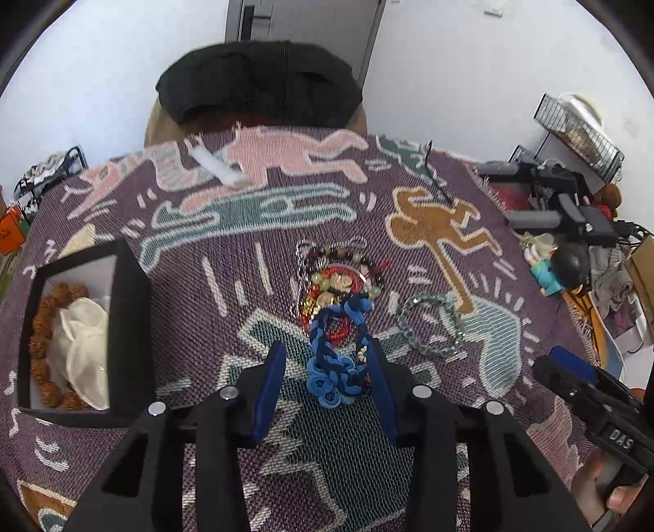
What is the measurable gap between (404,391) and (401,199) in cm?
27.1

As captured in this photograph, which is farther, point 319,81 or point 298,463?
point 319,81

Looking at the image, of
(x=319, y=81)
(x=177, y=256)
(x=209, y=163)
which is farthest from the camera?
(x=319, y=81)

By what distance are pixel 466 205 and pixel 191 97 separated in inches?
20.49

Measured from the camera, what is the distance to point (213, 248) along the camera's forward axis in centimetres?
20.8

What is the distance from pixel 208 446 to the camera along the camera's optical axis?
0.053 metres

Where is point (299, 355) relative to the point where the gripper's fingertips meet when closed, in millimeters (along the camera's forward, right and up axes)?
(38, -19, -17)

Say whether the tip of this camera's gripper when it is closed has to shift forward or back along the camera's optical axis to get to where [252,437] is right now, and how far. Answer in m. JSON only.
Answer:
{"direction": "back", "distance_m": 0.067}

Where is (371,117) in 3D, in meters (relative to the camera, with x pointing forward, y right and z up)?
(1.333, 0.281, 1.032)

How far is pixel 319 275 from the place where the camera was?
7.36 inches

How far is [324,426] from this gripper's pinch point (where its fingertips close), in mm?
61

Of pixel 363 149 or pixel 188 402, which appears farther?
pixel 363 149

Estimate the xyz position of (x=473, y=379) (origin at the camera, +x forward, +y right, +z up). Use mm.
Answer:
(175, 124, -85)

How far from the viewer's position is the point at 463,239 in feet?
0.919

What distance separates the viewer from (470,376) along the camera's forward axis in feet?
0.582

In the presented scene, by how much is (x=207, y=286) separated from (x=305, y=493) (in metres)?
0.168

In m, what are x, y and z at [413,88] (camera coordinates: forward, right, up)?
(0.931, 0.433, 0.962)

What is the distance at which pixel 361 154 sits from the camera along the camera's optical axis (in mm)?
347

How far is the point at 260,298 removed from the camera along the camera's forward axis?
18.9 centimetres

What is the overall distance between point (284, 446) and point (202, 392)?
0.064m

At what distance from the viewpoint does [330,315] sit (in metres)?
0.176

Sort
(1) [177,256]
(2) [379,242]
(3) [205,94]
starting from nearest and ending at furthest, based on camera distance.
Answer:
(1) [177,256], (2) [379,242], (3) [205,94]

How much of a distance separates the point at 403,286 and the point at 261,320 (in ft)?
0.413

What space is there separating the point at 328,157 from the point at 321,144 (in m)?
0.029

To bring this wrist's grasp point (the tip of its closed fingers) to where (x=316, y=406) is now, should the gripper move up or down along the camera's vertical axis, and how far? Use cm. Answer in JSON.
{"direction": "down", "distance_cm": 4.8}

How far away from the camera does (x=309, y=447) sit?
0.132 meters
